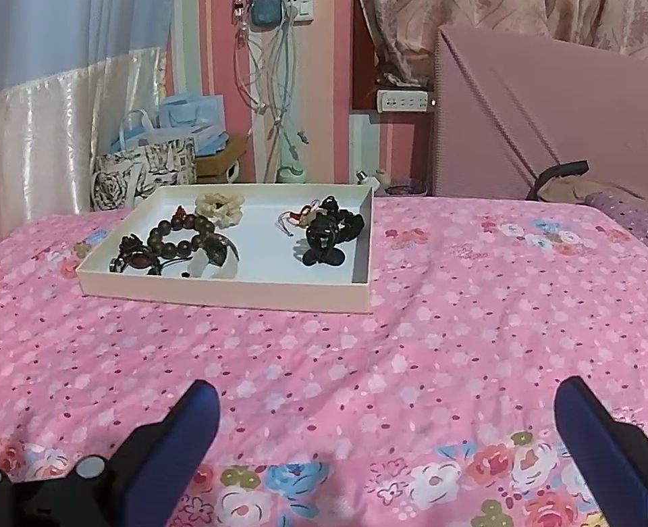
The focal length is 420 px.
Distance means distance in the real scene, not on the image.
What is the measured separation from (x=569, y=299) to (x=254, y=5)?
106.3 cm

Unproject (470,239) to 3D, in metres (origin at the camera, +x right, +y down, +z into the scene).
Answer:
(0.177, -0.029, 0.484)

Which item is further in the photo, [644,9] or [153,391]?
[644,9]

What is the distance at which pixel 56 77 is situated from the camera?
0.582m

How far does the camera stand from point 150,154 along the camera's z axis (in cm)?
82.0

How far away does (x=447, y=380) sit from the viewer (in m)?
0.313

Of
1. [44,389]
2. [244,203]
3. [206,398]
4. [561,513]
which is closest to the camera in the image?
[206,398]

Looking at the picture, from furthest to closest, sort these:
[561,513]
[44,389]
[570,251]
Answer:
[570,251] > [44,389] > [561,513]

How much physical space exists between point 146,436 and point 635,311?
1.490ft

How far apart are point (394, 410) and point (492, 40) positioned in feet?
3.506

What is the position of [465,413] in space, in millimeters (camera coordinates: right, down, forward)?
(102, 112, 282)

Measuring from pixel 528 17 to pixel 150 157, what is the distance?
3.554 ft

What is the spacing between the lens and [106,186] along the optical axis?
82.0 centimetres

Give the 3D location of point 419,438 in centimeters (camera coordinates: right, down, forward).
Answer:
(6.4, 12.3, 26.8)

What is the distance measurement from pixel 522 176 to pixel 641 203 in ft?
1.433

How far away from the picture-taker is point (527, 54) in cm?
96.9

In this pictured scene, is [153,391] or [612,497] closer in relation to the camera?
[612,497]

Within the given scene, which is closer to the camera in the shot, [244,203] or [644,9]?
[244,203]

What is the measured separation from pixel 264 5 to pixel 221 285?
0.934 m

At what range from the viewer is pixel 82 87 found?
62.4 cm

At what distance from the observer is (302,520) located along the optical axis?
0.218m

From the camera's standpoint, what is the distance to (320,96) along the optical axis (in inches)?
44.82

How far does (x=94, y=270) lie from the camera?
1.465ft
